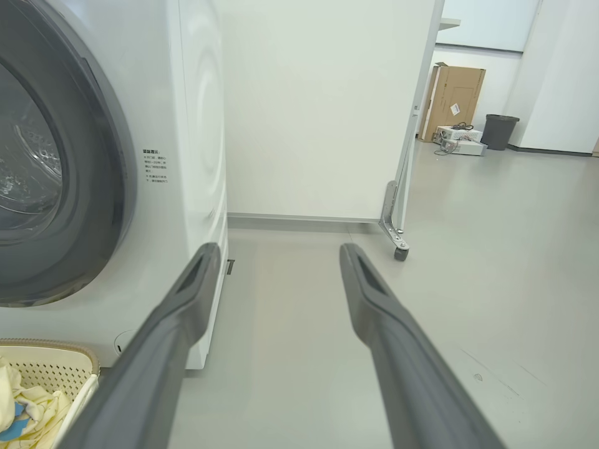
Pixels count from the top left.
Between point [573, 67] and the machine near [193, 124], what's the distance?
126.2 inches
